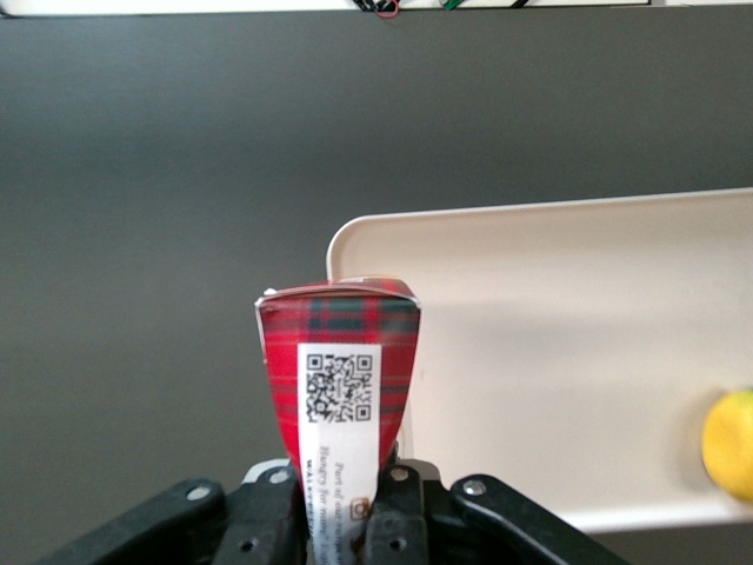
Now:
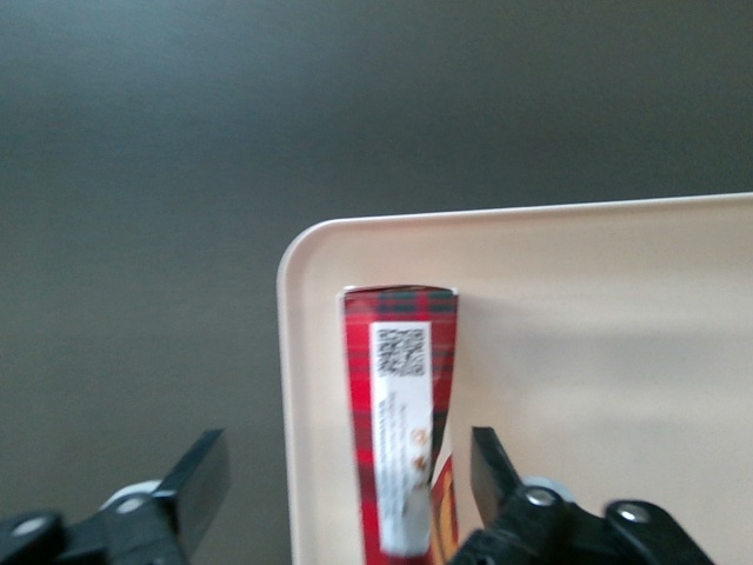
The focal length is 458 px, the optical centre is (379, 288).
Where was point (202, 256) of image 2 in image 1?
[266, 243]
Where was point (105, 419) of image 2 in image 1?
[197, 362]
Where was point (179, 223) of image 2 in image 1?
[248, 219]
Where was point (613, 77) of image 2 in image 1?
[549, 118]
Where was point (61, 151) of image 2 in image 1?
[155, 166]
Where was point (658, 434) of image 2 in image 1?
[578, 355]
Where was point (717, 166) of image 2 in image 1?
[615, 179]
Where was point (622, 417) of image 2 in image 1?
[556, 345]
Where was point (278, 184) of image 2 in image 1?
[320, 191]
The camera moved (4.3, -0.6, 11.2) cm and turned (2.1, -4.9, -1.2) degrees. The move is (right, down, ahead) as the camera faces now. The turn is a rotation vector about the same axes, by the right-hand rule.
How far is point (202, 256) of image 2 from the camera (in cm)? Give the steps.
In image 1: (266, 243)
Lens distortion: small
Corrected for the turn = (266, 243) rotated by (-2.1, 4.9, 1.2) degrees = (308, 259)
Parallax in x = 308 − 202 = 106 px
Pixels from centre = 308 − 379 = -71 px
Depth = (focal length × move right − pixels from centre × move ahead) / parallax = (458 × 4.3 − (-71) × 11.2) / 106 = (1969.4 − (-795.2)) / 106 = 2764.6 / 106 = 26.1 cm
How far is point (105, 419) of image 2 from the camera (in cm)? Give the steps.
In image 1: (197, 362)
Lens distortion: small
Corrected for the turn = (197, 362) rotated by (-2.1, 4.9, 1.2) degrees = (238, 374)
Parallax in x = 238 − 105 = 133 px
Pixels from centre = 238 − 379 = -141 px
Depth = (focal length × move right − pixels from centre × move ahead) / parallax = (458 × 4.3 − (-141) × 11.2) / 133 = (1969.4 − (-1579.2)) / 133 = 3548.6 / 133 = 26.7 cm
